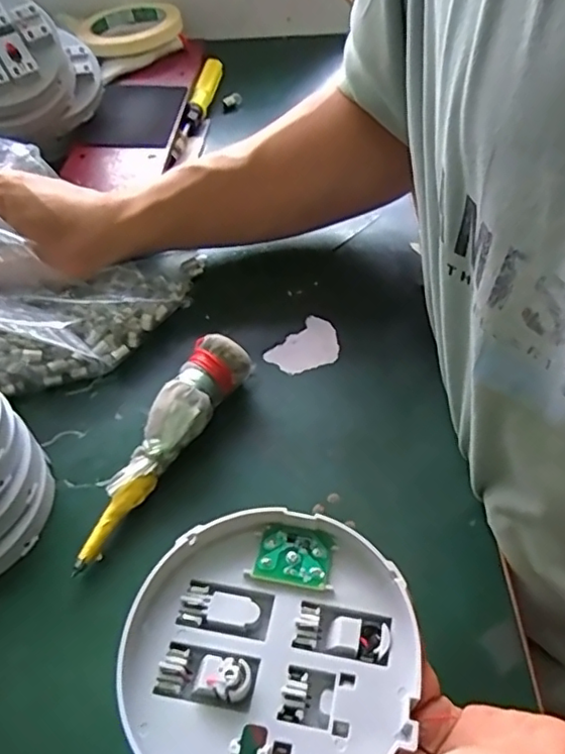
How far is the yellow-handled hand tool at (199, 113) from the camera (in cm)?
57.7
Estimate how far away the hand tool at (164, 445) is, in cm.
34.6
